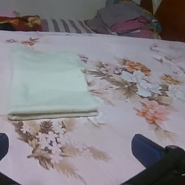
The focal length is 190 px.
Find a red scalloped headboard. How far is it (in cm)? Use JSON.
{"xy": [174, 17], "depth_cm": 145.8}
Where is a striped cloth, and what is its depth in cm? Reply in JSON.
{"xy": [65, 26], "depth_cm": 180.3}
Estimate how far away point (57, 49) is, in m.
0.64
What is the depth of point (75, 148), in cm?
24.4
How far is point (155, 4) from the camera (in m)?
1.73
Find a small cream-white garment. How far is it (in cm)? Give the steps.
Position in the image: (47, 85)
Edges: (10, 83), (86, 80)
Span in pixels = sqrt((86 - 10)^2 + (83 - 80)^2) = 76 px
Real span ≈ 13.7 cm
Depth = focal length * real span / span in pixels = 190 * 13.7 / 76 = 34.2 cm
